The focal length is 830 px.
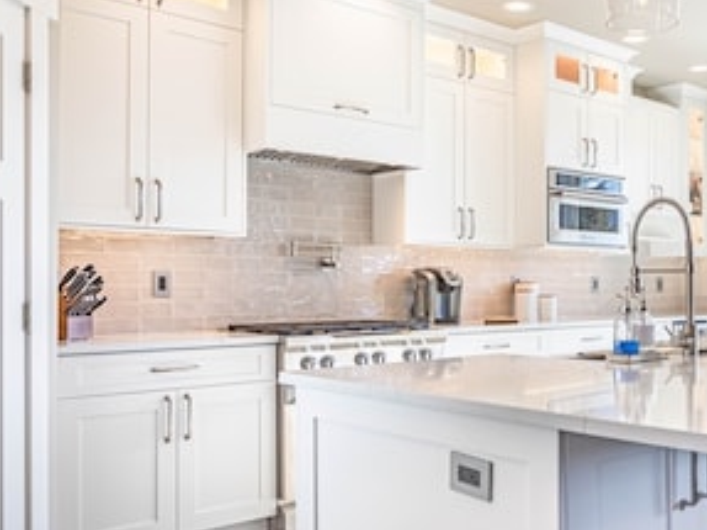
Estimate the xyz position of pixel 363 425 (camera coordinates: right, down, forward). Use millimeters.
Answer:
(27, 365, 1900)

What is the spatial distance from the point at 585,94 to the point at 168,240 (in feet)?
8.90

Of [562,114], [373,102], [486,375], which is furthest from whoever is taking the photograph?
[562,114]

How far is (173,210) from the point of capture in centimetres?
375

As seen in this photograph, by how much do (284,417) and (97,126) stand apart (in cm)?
140

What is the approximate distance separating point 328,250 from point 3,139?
1959 mm

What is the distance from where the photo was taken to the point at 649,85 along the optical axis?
606 centimetres

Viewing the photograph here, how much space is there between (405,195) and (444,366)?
240cm

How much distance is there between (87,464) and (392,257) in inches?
83.3

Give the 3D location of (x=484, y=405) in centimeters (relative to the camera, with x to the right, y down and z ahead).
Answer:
(24, 26, 150)

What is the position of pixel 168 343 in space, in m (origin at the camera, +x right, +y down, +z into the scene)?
(-0.70, 0.31, 3.43)

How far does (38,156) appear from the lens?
9.79ft

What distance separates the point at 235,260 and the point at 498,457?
9.34 ft

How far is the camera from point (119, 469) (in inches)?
132

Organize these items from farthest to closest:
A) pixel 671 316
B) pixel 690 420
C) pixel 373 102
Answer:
pixel 671 316 → pixel 373 102 → pixel 690 420

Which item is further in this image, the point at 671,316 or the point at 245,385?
the point at 671,316

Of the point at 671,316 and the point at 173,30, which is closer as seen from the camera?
the point at 173,30

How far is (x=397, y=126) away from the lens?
4294 mm

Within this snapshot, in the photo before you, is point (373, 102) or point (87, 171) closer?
point (87, 171)

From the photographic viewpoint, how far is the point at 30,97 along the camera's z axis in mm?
2964

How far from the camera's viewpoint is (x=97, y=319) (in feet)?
12.6

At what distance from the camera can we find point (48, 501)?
9.77 feet

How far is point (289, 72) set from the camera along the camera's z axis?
3.93m
